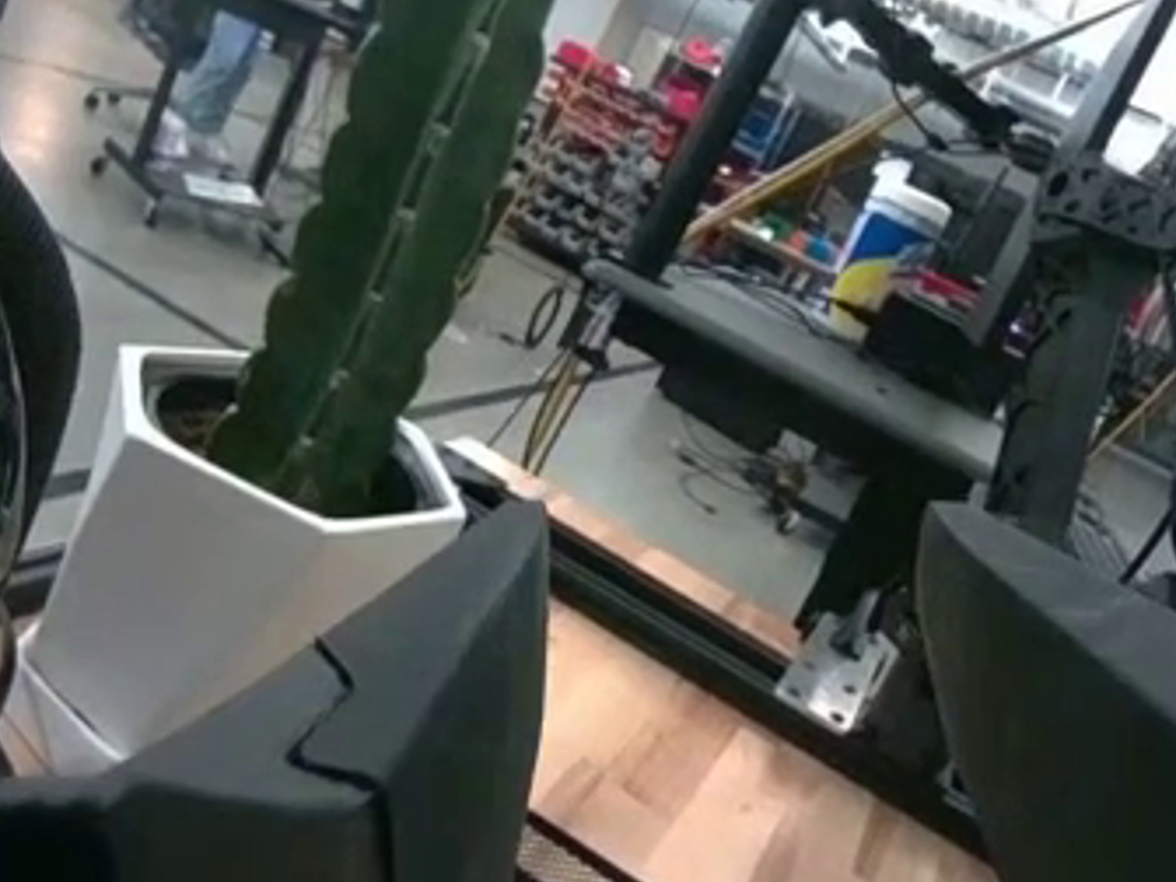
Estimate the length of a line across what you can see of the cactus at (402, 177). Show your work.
True span ≈ 5.8 cm
Opposite edges: (329, 149), (486, 210)
Apparent span = √((486 - 329)² + (210 - 149)²) = 168 px
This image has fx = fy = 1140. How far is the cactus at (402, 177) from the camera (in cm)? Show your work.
Distance from the camera = focal length · true span / apparent span = 1140 · 5.8 / 168 = 39.4 cm
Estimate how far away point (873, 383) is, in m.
1.15
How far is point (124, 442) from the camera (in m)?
0.37
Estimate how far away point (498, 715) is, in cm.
8.2
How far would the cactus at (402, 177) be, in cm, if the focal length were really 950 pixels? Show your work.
Distance from the camera = focal length · true span / apparent span = 950 · 5.8 / 168 = 32.8 cm
